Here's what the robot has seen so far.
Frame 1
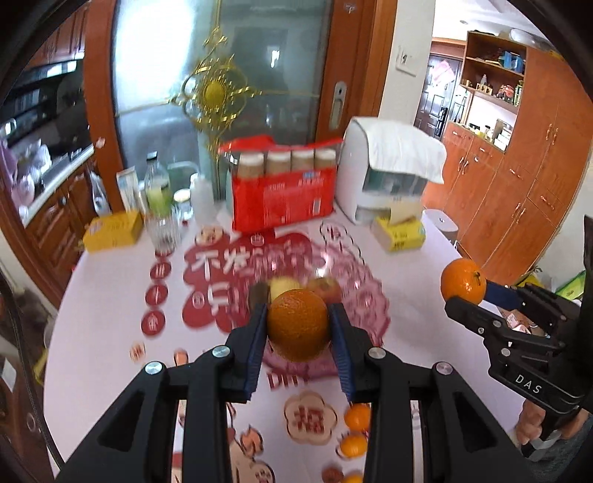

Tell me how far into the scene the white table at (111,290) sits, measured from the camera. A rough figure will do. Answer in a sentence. Looking through the camera, the white table at (111,290) is about 39 centimeters away.
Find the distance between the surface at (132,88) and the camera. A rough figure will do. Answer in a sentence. The z-distance from the camera to the surface at (132,88) is 38 centimeters.
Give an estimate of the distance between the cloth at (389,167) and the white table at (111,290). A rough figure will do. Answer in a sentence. The cloth at (389,167) and the white table at (111,290) are 71 centimeters apart.
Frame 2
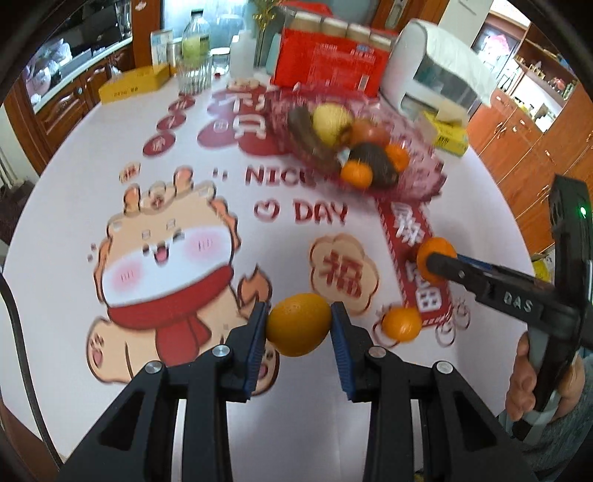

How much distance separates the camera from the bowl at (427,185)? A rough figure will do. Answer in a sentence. The scene depth at the bowl at (427,185) is 26 centimeters.
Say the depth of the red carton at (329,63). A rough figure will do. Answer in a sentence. Measured from the camera, the red carton at (329,63) is 37 centimeters away.
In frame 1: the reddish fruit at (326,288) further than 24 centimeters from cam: yes
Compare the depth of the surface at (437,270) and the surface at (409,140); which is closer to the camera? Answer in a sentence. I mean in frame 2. When the surface at (437,270) and the surface at (409,140) are compared by distance to the camera, the closer is the surface at (437,270).
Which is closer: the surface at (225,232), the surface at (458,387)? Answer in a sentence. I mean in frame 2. The surface at (225,232) and the surface at (458,387) differ in depth, and the closer of them is the surface at (458,387).
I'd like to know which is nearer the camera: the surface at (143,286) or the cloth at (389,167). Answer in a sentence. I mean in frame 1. Out of the surface at (143,286) and the cloth at (389,167), closest to the camera is the surface at (143,286).
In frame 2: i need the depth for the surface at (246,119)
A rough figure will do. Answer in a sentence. The camera sees the surface at (246,119) at a depth of 34 centimeters.
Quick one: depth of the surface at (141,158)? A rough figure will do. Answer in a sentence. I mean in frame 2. The z-distance from the camera to the surface at (141,158) is 26 centimeters.
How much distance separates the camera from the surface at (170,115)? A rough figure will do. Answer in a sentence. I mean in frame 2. The surface at (170,115) has a depth from the camera of 32 centimeters.
